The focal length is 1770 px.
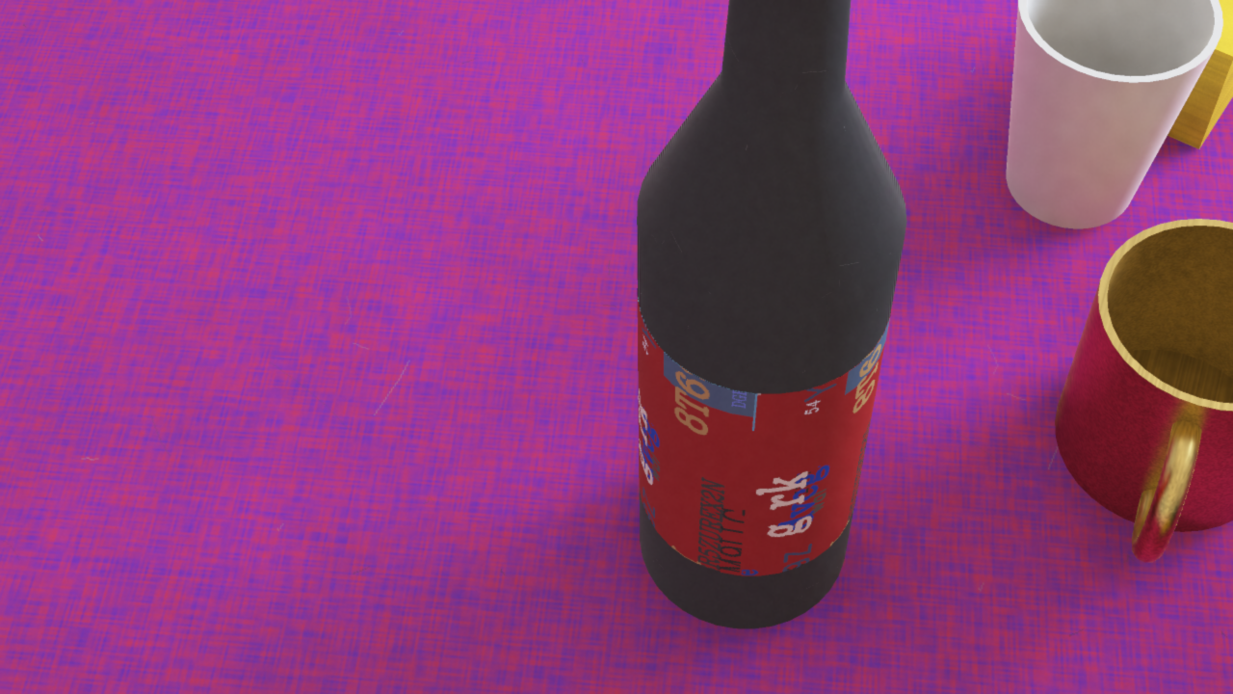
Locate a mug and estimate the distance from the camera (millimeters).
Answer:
(1142, 413), 605 millimeters

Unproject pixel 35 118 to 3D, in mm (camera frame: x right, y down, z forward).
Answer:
(-255, -100, 778)

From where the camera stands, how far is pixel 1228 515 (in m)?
0.646

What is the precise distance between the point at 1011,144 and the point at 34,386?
1.322 feet

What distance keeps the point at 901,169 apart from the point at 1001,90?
0.216 feet

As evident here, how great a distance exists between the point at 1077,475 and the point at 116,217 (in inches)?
15.90

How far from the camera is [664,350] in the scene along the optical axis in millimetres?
516

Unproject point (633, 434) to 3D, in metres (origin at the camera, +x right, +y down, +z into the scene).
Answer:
(0.006, 0.033, 0.678)

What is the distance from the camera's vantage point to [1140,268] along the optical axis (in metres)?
0.644

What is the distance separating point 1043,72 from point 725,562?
0.226 metres

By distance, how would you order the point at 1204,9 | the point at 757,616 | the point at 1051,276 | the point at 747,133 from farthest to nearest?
1. the point at 1051,276
2. the point at 1204,9
3. the point at 757,616
4. the point at 747,133

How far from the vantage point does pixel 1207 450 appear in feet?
1.985

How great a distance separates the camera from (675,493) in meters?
0.574

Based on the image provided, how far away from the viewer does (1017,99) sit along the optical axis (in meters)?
0.699

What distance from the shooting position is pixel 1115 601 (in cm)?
63.4

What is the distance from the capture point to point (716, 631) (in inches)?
24.79

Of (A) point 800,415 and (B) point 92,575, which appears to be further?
(B) point 92,575

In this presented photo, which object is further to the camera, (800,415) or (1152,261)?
(1152,261)
